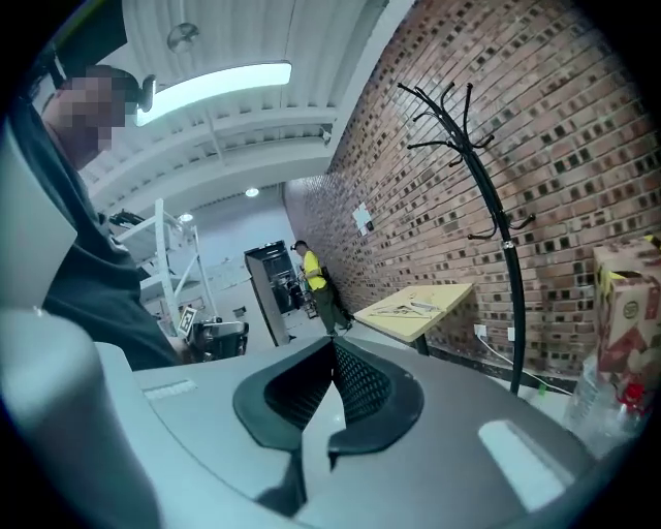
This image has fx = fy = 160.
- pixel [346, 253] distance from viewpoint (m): 2.43
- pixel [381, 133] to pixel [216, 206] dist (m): 6.54
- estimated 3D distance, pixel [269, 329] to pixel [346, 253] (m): 1.73
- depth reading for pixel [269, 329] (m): 2.27
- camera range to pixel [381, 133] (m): 1.02
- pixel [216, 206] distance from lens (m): 5.09
